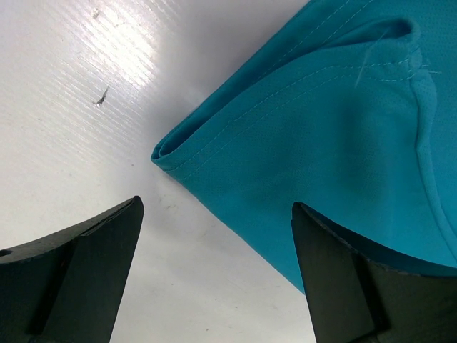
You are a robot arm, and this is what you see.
What's the approach-axis offset to the cloth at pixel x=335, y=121 from the fingertips?
Options: 37 mm | 78 mm | 345 mm | 164 mm
Answer: 37 mm
what sideways move puts the gripper in line with the cloth?
Options: 64 mm right | 64 mm left
Answer: 64 mm right
